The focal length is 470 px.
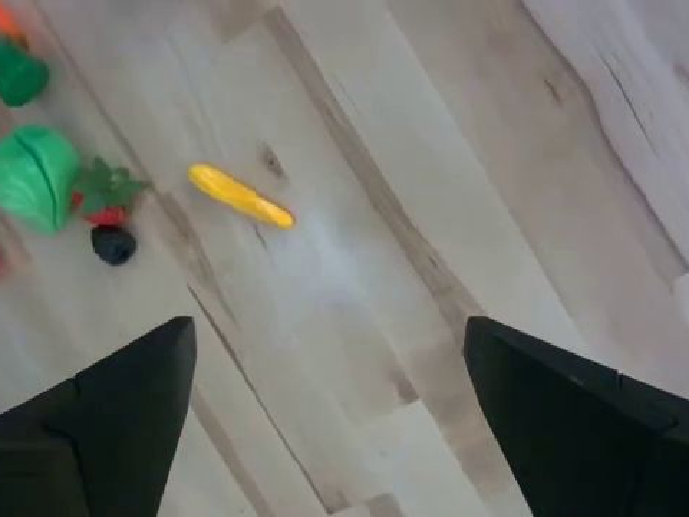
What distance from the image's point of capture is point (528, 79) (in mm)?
233

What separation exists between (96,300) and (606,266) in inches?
11.57

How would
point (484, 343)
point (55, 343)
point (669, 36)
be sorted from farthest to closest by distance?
point (55, 343), point (669, 36), point (484, 343)

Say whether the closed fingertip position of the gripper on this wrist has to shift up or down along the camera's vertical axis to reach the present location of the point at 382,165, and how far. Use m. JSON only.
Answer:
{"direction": "up", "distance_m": 0.068}

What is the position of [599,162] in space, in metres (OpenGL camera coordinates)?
(0.122, 0.046, -0.236)

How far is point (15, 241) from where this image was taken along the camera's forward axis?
0.951ft

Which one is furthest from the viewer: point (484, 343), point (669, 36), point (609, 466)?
point (669, 36)

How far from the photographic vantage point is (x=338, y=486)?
0.286 metres

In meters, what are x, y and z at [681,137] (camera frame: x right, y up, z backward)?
(0.154, 0.056, -0.229)

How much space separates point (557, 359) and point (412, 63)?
19.0 centimetres

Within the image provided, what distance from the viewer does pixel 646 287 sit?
24.2 cm

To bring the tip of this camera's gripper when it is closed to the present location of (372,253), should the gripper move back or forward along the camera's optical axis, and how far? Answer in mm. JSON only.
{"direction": "forward", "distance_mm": 149}

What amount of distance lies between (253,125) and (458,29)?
115mm

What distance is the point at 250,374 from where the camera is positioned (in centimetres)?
28.1

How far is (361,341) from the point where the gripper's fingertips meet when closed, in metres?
0.161

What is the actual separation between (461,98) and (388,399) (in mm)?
168

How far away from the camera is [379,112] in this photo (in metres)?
0.246

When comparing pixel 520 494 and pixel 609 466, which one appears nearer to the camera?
pixel 609 466

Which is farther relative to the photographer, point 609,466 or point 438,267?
point 438,267

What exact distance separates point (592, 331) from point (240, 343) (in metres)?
0.192

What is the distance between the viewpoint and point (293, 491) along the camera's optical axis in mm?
290

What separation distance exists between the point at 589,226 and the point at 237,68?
0.200m

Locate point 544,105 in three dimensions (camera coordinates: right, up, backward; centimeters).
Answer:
(9.6, 7.4, -23.4)

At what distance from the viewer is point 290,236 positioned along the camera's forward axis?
0.864 feet

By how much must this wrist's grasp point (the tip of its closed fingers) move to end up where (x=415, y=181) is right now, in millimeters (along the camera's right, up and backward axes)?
(36, 59, -139)

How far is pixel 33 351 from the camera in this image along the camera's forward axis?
302 mm
